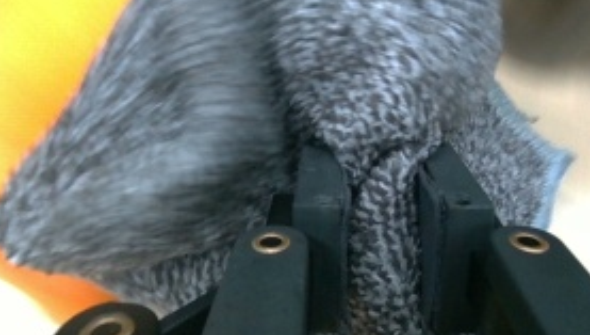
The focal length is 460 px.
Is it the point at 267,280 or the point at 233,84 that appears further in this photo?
the point at 233,84

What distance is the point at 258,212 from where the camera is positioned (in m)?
0.093

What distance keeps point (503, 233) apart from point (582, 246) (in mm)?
122

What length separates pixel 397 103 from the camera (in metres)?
0.081

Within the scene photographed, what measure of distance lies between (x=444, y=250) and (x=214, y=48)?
5.2cm

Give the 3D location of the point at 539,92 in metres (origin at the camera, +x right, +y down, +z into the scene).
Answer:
(0.105, -0.032, 0.189)

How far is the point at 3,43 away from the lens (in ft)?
0.350

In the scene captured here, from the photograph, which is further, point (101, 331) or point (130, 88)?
point (130, 88)

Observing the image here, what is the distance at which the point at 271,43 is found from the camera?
0.278ft

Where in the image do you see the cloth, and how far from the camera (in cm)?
(350,75), 8.3 cm

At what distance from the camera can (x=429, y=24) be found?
3.29 inches

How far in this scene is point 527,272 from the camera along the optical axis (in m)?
0.061

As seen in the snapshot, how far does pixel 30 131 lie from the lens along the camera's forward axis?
3.99 inches

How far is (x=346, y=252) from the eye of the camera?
3.24 inches

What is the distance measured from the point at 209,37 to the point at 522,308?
0.065 metres

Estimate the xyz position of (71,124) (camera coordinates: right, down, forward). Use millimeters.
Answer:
(-41, -8, 89)
